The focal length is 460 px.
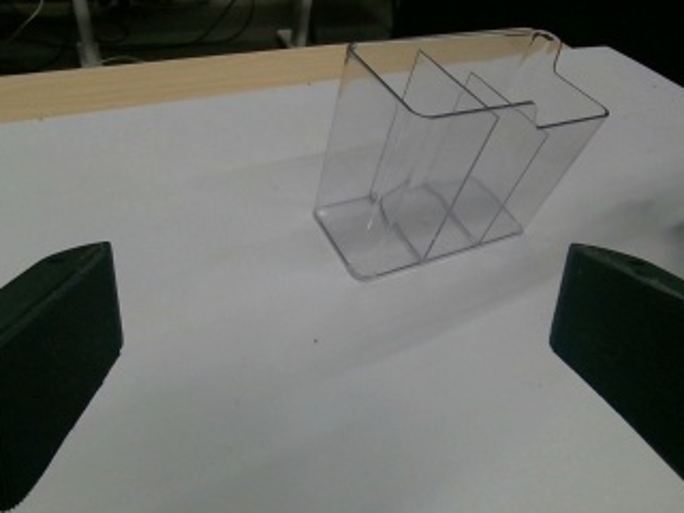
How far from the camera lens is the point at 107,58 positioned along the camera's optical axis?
4.713 ft

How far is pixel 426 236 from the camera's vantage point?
0.801ft

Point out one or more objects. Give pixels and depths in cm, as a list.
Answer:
- organizer (449, 161): 20.2 cm

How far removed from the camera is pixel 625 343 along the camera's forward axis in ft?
0.279

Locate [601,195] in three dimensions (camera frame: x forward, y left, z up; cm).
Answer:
(34.9, -18.6, 4.4)

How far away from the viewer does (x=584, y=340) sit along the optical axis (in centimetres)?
9.3

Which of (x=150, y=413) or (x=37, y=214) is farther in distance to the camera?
(x=37, y=214)

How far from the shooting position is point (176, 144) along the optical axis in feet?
0.967

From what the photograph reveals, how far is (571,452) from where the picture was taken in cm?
21.1

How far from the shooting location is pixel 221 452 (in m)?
0.179

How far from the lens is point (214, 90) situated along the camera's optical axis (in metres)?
0.377

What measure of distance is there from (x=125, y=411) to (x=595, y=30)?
1078mm

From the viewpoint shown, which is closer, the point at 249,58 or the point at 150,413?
the point at 150,413

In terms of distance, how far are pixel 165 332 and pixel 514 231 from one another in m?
0.212

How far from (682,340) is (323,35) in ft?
6.440

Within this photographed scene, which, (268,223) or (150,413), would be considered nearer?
(150,413)

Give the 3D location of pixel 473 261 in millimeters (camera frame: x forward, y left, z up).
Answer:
(278, -76, -3)

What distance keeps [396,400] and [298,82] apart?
305mm
